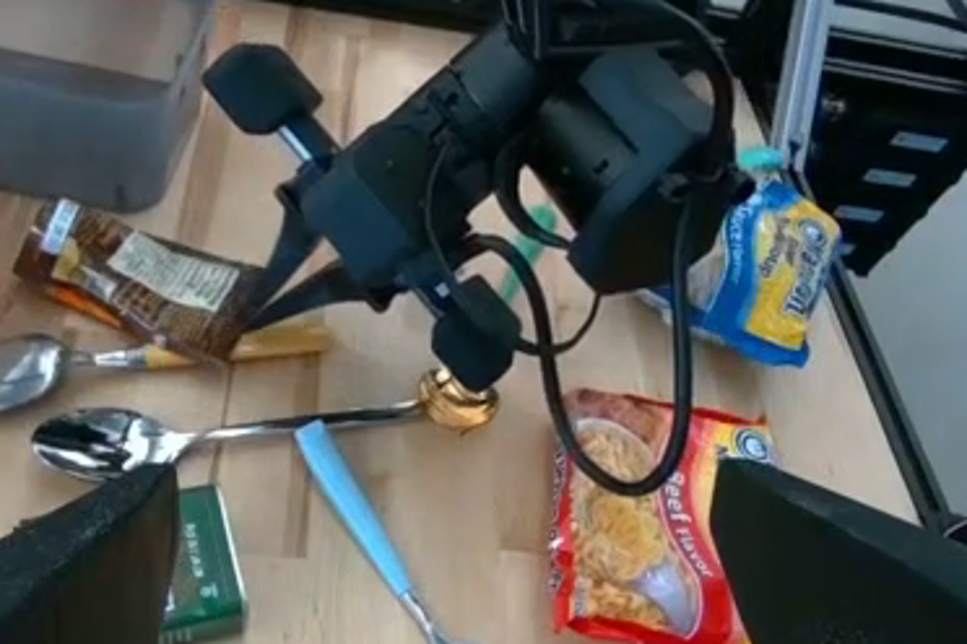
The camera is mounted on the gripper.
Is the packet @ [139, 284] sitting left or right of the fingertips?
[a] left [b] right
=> a
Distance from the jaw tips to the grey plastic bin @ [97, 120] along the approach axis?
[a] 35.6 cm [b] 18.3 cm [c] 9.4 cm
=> a
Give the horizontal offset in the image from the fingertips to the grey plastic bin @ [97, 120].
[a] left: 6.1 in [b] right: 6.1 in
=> a
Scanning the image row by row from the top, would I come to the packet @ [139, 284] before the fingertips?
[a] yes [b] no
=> a
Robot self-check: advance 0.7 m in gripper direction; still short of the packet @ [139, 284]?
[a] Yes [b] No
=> b
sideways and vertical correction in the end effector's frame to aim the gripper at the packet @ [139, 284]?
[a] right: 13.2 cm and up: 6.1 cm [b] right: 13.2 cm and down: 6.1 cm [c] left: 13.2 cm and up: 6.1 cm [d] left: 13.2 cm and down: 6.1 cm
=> d
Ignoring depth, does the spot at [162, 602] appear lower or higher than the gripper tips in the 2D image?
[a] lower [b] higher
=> a
